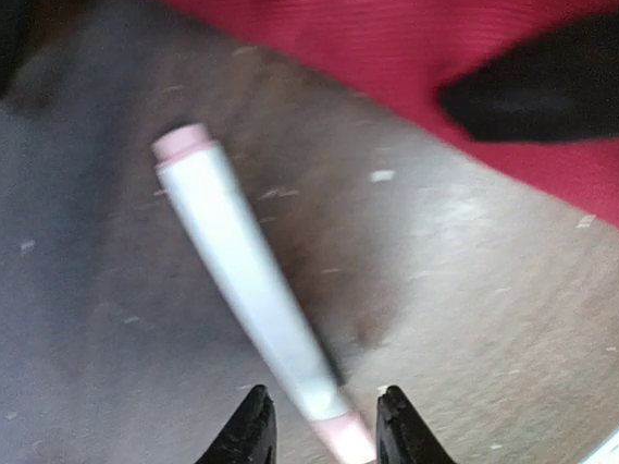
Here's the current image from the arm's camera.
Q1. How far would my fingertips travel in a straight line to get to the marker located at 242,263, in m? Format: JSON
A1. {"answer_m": 0.046}

